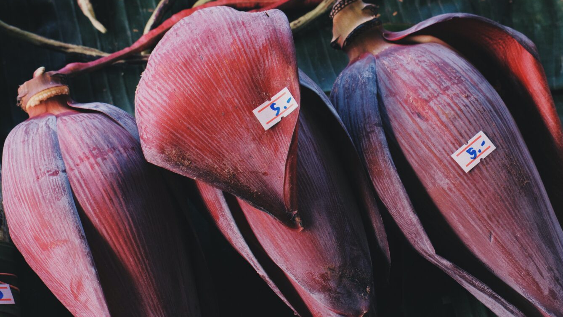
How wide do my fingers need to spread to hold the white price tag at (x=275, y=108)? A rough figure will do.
Best guess: 1cm.

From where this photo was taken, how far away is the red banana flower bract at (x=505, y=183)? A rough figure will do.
Its depth is about 38cm.

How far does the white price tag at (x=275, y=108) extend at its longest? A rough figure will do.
Around 2cm long.

